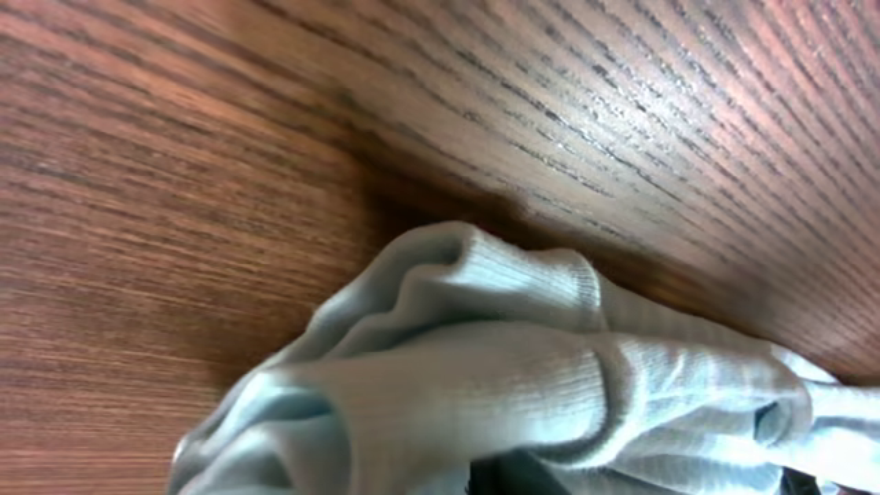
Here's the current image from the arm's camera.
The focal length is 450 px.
[request] What three-part shift, in the hand's frame, reaches the cloth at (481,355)? Round it.
[reply] Right: 0.01m, up: 0.03m, back: 0.02m.
